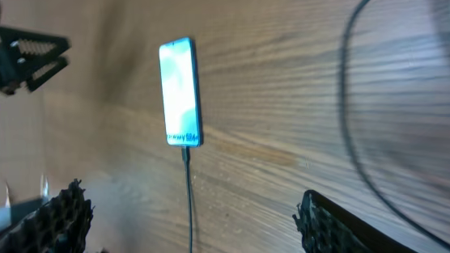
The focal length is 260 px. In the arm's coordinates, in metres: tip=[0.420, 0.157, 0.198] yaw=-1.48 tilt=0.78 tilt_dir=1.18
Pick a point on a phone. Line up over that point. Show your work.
Phone: at (179, 78)
Going straight down, the gripper lands at: (345, 127)
Offset right in the image ≈ -0.226 m
Offset up in the image ≈ 0.048 m
Image right, in the arm's axes = (cos(yaw), sin(yaw)) = (cos(-1.48), sin(-1.48)) = (0.091, -0.996)
Image up, in the arm's axes = (-sin(yaw), cos(yaw)) = (0.996, 0.091)
Move = offset right · image right + offset up · image up = -0.226 · (0.091, -0.996) + 0.048 · (0.996, 0.091) = (0.027, 0.229) m
Target = tip + move = (0.420, 0.157) + (0.027, 0.229) = (0.447, 0.386) m
Distance to move = √(0.027² + 0.229²) = 0.231 m
Lined up before the move (within 0.02 m)? 0.231 ≥ 0.02, so no
